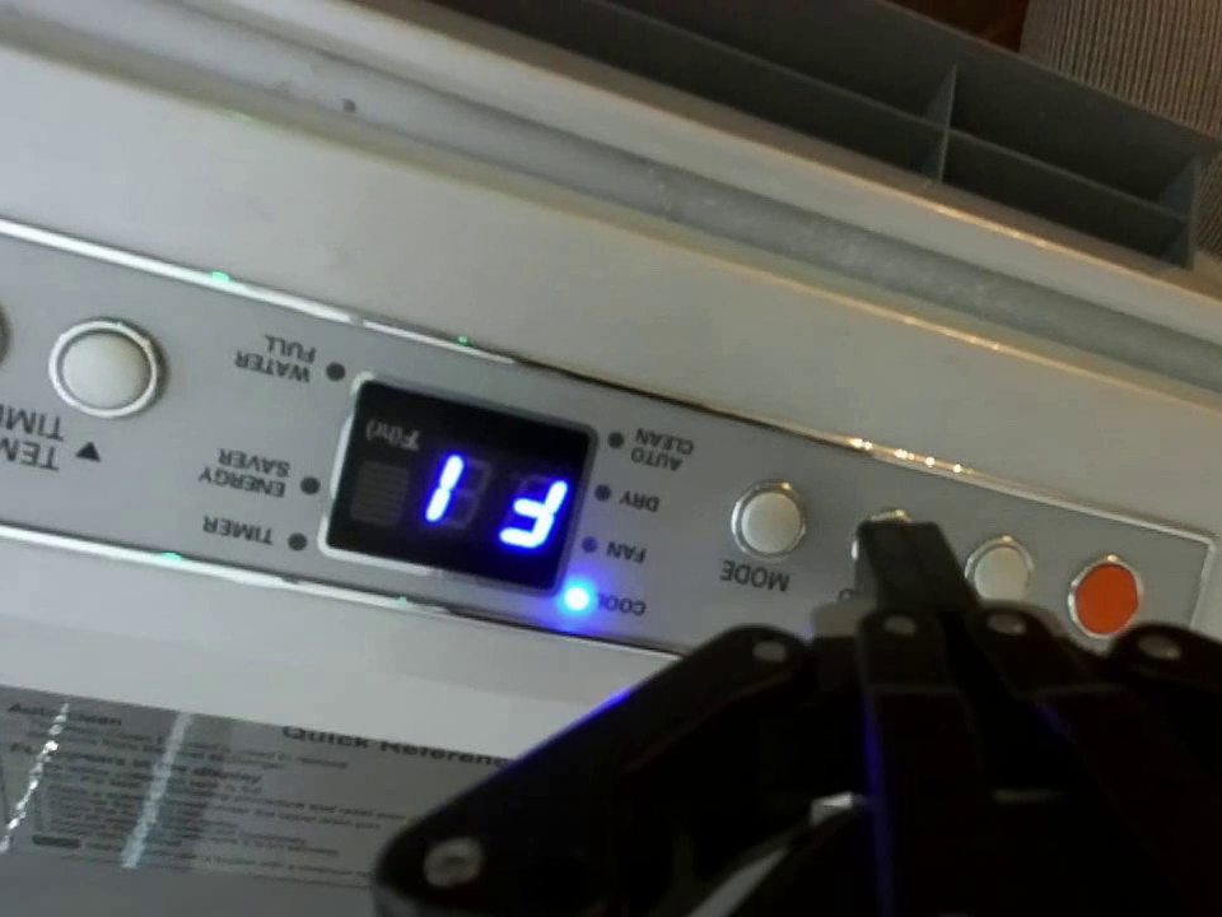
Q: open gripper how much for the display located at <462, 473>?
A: ~4.2 centimetres.
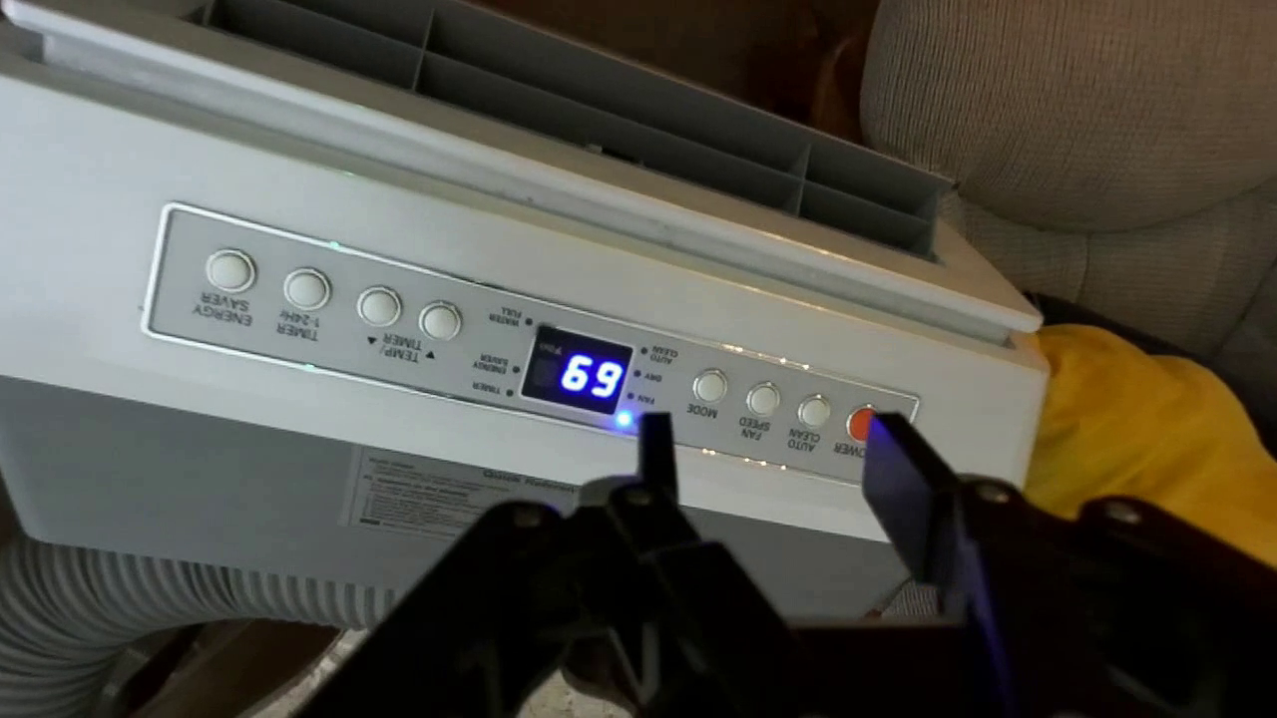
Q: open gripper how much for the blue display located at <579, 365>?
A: ~4.0 centimetres.
